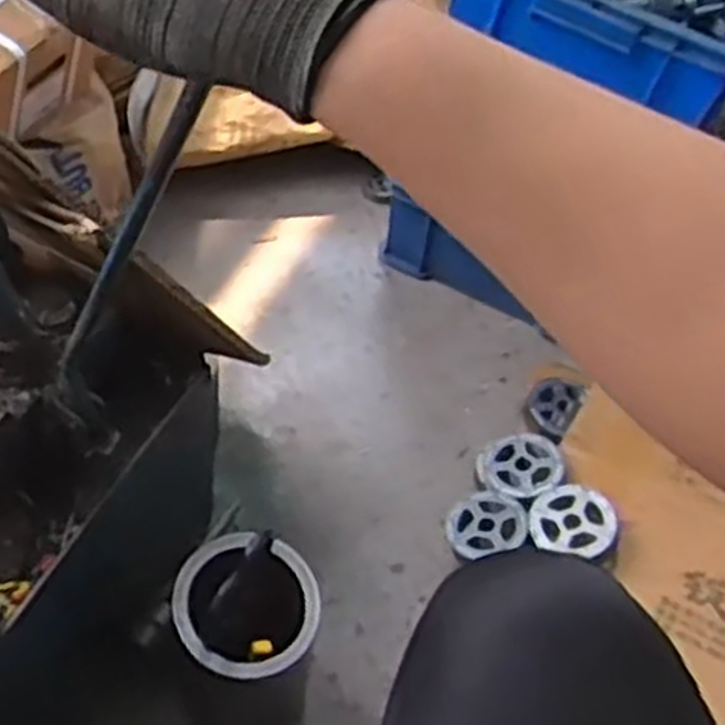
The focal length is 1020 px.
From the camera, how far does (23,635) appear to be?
88.9 centimetres

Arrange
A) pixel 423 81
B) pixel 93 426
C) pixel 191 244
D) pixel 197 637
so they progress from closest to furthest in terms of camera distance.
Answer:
pixel 423 81 → pixel 93 426 → pixel 197 637 → pixel 191 244

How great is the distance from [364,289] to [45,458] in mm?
590

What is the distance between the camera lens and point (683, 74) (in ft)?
3.181

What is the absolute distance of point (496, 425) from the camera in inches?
46.55

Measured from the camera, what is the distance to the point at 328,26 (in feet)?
1.040

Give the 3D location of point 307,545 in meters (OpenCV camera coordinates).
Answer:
(-0.060, 0.184, 1.084)

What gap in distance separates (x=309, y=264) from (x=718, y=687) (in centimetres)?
63.9

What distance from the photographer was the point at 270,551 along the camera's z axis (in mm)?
889

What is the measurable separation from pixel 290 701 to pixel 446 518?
9.38 inches

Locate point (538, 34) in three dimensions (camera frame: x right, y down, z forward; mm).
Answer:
(169, -319, 990)

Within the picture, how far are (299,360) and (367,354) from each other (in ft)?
0.293

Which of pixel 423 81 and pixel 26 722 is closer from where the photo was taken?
pixel 423 81

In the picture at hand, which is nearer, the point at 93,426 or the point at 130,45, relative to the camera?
the point at 130,45

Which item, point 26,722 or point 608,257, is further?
point 26,722

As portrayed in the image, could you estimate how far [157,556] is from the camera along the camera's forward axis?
97.8 cm

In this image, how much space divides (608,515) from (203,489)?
39.6cm

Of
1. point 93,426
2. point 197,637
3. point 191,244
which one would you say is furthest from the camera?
point 191,244

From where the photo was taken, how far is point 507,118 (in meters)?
0.323

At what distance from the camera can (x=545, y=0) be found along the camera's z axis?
3.199 ft

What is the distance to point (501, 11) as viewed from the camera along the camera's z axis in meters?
0.998

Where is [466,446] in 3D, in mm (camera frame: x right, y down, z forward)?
(111, 89, 1187)

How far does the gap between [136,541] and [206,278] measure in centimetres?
48.2
